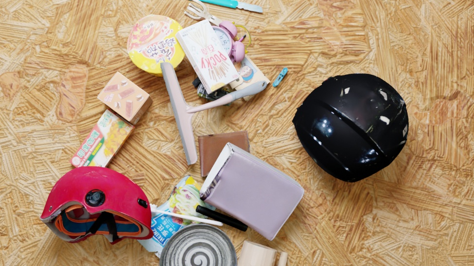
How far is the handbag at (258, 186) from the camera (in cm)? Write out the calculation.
Opposite edges: (211, 168), (290, 215)
Real span ~ 21.0 cm
Span in the image = sqrt((290 - 211)**2 + (215 - 168)**2) = 92 px
Focal length ~ 450 px
Distance from the camera = focal length * real span / span in the image = 450 * 21.0 / 92 = 102.7 cm
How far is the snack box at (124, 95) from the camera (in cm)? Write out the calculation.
Opposite edges: (106, 84), (144, 113)
Real span ~ 11.3 cm
Span in the image = sqrt((144 - 106)**2 + (113 - 84)**2) = 48 px
Distance from the camera = focal length * real span / span in the image = 450 * 11.3 / 48 = 105.9 cm
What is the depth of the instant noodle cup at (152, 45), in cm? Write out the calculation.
Opposite edges: (156, 14), (156, 75)
Real span ~ 14.6 cm
Span in the image = 75 - 14 = 61 px
Distance from the camera = focal length * real span / span in the image = 450 * 14.6 / 61 = 107.7 cm
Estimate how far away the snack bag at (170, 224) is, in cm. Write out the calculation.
Opposite edges: (140, 244), (199, 185)
Real span ~ 19.4 cm
Span in the image = sqrt((199 - 140)**2 + (244 - 185)**2) = 83 px
Distance from the camera = focal length * real span / span in the image = 450 * 19.4 / 83 = 105.2 cm
